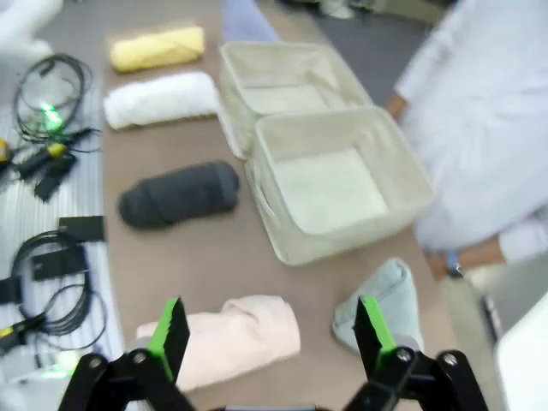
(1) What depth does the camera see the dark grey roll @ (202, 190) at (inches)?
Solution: 19.8 in
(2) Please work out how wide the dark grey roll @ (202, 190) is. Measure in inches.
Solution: 3.3 in
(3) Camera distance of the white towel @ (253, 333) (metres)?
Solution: 0.412 m
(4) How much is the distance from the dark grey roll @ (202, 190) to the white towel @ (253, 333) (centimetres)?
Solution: 24.2 cm
